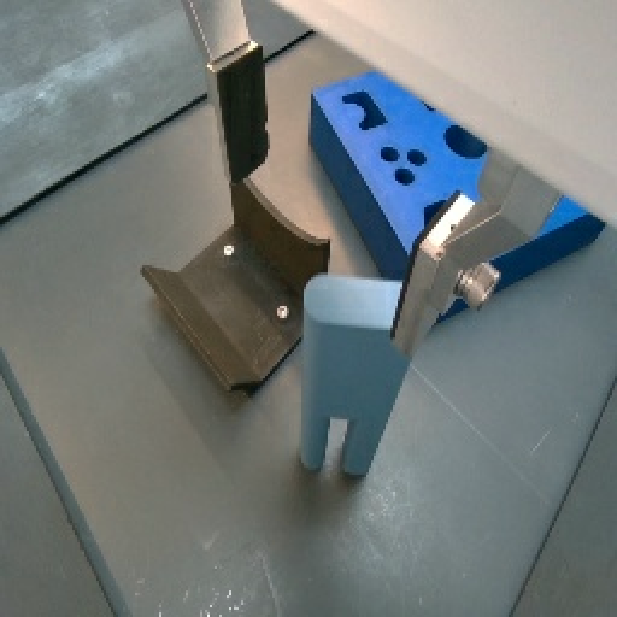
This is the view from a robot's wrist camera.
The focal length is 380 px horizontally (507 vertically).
What is the distance between the camera and the board at (422, 169) in centimetres? Round it.
Answer:
36 cm
So how far is pixel (143, 586) from the dark fixture at (244, 290) in centimetres? Round it.
Answer:
19 cm
Which is farther from the spot the photo was taken from, the dark fixture at (244, 290) or the peg at (343, 362)?
Answer:
the dark fixture
what's the real distance the board at (422, 169) to pixel (408, 128)
(Unit: centimetres) Round it.
Answer:
5 cm
How far is pixel (300, 454) from where the picture was taken in centimetres? Round it.
Answer:
29 cm
how far apart the peg at (343, 362) and pixel (526, 454)
(Unit: centimetres) Round it.
Answer:
20 cm
